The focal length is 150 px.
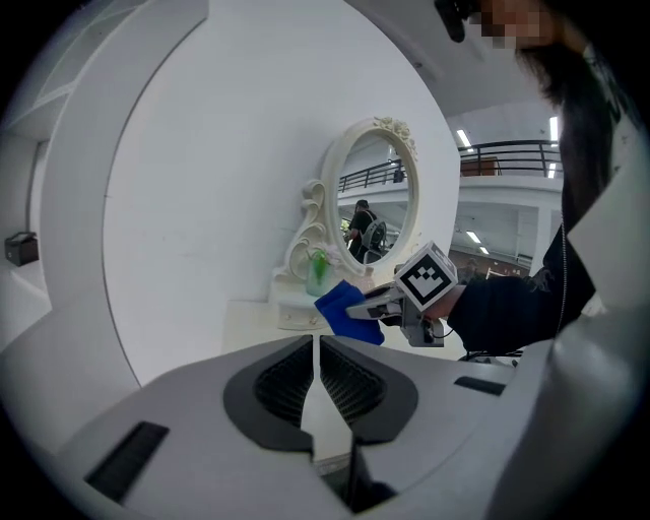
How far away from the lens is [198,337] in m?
0.43

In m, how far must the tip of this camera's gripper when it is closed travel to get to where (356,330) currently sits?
0.20

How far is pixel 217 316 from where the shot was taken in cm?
44.6

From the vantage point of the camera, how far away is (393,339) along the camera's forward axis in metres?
0.45

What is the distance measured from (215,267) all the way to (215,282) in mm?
50

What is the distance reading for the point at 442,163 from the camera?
2.454ft

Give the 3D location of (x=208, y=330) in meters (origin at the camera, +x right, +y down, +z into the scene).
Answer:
(-0.405, 0.255, 0.439)

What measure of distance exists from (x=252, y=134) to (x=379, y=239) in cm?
61.5

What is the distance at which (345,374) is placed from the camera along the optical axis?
7.6 centimetres

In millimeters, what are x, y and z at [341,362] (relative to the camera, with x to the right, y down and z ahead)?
(11, 60, 79)

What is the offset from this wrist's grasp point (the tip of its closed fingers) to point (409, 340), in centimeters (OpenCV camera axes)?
(13.8, 8.6, 11.2)

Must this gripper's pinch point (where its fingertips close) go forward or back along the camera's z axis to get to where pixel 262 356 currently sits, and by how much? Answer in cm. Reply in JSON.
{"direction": "back", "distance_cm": 3.8}

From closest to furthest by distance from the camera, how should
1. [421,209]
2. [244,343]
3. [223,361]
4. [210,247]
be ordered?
[223,361] → [244,343] → [210,247] → [421,209]

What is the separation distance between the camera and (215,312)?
0.44m

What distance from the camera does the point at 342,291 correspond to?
11.58 inches

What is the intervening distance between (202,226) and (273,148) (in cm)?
32.1

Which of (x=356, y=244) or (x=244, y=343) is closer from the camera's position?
(x=244, y=343)

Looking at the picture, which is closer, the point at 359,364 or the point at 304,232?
the point at 359,364

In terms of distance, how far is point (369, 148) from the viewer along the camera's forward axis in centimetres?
52.2

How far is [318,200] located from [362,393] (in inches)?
18.31

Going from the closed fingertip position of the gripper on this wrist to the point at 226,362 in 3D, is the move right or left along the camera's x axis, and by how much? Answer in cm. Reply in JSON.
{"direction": "left", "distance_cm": 5.8}

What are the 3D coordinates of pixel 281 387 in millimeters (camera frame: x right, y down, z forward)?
(-22, 69, 67)

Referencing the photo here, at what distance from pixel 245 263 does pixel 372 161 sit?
61.4 cm

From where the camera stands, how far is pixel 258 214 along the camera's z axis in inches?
17.39

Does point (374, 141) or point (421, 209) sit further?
point (421, 209)

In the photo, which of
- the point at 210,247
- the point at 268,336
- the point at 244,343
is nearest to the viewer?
the point at 244,343

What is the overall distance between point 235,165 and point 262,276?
1.181 ft
